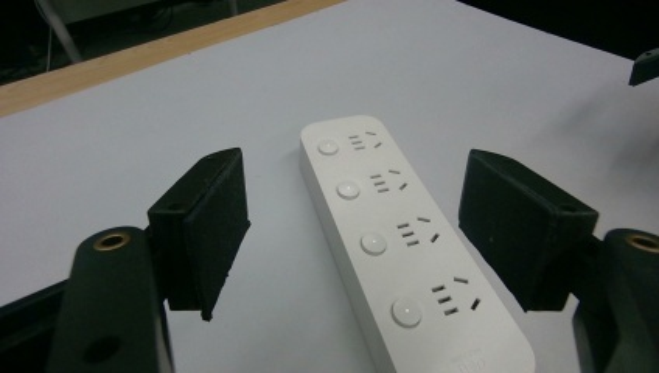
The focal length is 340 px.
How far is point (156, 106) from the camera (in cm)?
32.6
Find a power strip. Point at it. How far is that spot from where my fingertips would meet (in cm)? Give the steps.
Where the fingertips would meet: pixel (359, 192), depth ≈ 11.2 cm
Power strip: pixel (437, 324), depth ≈ 16.5 cm
Forward = object depth - fingertip depth = 16.5 - 11.2 = 5.3 cm
Right of the fingertips ≈ 4.3 cm
Down from the fingertips ≈ 6.6 cm
Straight-line distance = √(forward² + right² + down²) = √(5.3² + 4.3² + 6.6²) = 9.5 cm
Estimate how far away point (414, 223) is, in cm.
20.6
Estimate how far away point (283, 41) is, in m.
0.424
